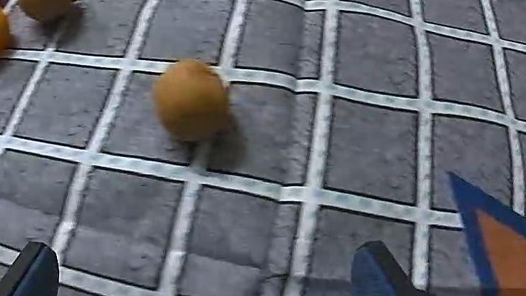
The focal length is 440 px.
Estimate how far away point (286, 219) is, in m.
0.136
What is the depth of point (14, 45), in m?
0.187
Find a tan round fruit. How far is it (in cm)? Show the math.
Pixel: (192, 100)
Opposite edges: (176, 62), (206, 137)
Apparent size = √((206 − 176)² + (137 − 62)²) = 81 px
Physical size ≈ 2.7 cm
Depth = focal length × physical size / apparent size = 440 × 2.7 / 81 = 14.7 cm
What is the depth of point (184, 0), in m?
0.188
